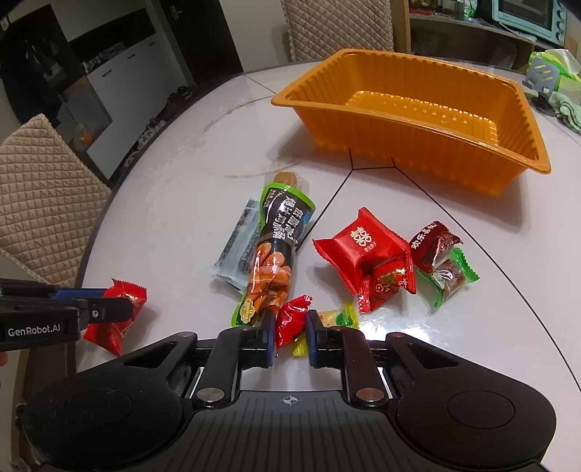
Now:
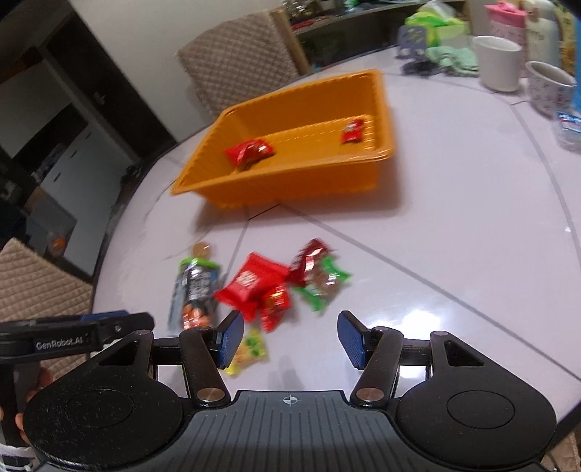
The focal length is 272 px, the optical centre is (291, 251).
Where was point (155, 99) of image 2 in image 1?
[238, 25]
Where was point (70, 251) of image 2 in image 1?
[95, 149]
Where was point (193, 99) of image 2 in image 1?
[277, 39]
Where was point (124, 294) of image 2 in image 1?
[155, 202]
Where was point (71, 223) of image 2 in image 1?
[105, 122]
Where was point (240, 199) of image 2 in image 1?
[348, 143]
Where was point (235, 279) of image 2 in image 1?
[346, 232]
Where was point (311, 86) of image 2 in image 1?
[449, 67]
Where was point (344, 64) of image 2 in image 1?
[462, 64]
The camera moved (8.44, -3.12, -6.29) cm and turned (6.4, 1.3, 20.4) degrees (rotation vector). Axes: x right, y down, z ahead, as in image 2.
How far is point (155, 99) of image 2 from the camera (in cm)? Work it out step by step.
Same point in image 1: (238, 25)
Lens distortion: too large to triangulate
Estimated depth ≈ 114.5 cm
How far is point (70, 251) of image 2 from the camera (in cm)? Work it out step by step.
Same point in image 1: (95, 149)
Lens distortion: too large to triangulate
Estimated depth ≈ 162.7 cm
